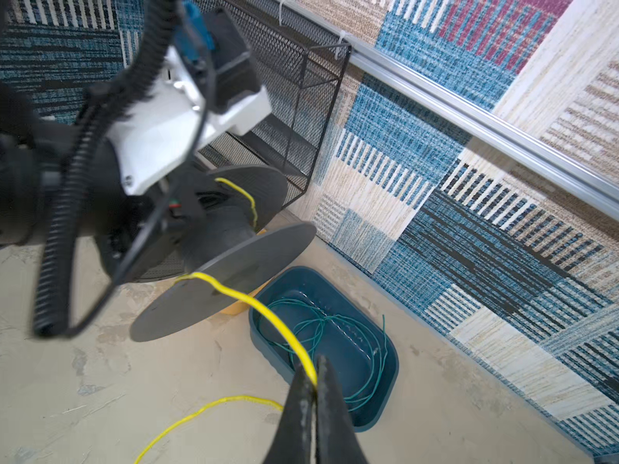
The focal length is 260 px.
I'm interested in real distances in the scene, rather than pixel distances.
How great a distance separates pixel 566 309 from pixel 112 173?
2.158 feet

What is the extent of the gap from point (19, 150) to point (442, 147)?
50.5 cm

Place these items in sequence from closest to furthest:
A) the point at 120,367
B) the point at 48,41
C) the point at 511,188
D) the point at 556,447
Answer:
the point at 120,367 → the point at 511,188 → the point at 48,41 → the point at 556,447

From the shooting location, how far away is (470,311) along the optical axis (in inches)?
21.81

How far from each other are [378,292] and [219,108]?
55.0 cm

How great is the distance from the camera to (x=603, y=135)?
0.337 meters

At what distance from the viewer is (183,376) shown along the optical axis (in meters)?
0.386

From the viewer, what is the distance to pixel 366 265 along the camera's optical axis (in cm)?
65.1

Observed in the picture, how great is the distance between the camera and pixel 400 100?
18.06 inches

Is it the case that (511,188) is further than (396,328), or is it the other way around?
(396,328)

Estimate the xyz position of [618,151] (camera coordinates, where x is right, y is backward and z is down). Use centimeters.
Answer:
(40.6, -33.5, -10.0)

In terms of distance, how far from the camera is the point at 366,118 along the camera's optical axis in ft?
1.662

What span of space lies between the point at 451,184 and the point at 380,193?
0.136 m

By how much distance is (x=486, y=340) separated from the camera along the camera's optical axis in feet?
1.833

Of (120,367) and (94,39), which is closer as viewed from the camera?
(120,367)

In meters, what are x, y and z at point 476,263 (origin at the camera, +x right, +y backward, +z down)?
(0.328, -0.507, 0.058)

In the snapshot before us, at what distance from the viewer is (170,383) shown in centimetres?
37.4

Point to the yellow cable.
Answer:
(269,316)
